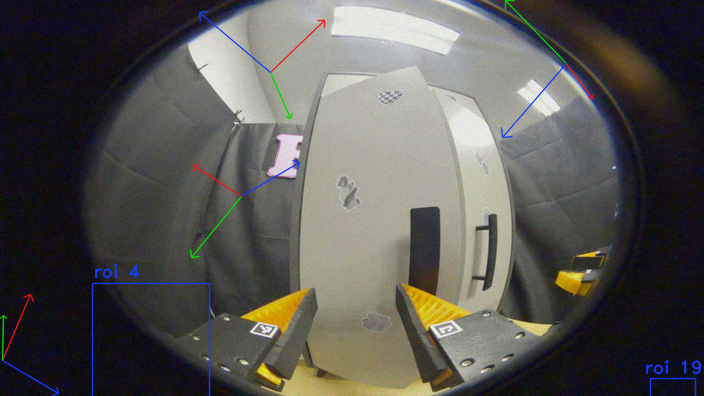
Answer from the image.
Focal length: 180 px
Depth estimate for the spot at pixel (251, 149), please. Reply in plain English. I'd estimate 1018 mm.
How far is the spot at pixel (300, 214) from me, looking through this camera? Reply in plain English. The camera is 333 mm from the spot at pixel (300, 214).
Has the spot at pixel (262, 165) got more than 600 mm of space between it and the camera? Yes.
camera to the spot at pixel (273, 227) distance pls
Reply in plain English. That's 910 mm.
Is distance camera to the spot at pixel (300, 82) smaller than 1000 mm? No.
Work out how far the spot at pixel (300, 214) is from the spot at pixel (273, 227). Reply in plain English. Best guess: 684 mm.
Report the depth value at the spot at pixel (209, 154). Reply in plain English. It's roughly 785 mm from the lens.
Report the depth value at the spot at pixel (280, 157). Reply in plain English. It's about 1062 mm away.
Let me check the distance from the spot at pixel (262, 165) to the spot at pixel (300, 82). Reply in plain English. Straight line: 1760 mm.
